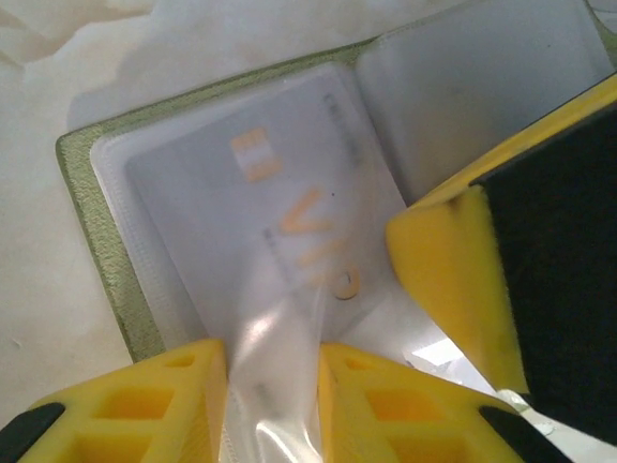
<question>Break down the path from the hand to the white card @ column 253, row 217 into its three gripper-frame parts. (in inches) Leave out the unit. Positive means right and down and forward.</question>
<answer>[-0.2, -1.1, 0.7]</answer>
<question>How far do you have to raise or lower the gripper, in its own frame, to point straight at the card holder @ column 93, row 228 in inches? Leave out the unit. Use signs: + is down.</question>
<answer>-1.0</answer>
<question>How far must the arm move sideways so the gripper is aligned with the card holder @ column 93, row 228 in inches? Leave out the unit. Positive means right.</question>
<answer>-1.6</answer>
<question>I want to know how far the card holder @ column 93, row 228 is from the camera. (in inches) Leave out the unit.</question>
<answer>3.9</answer>
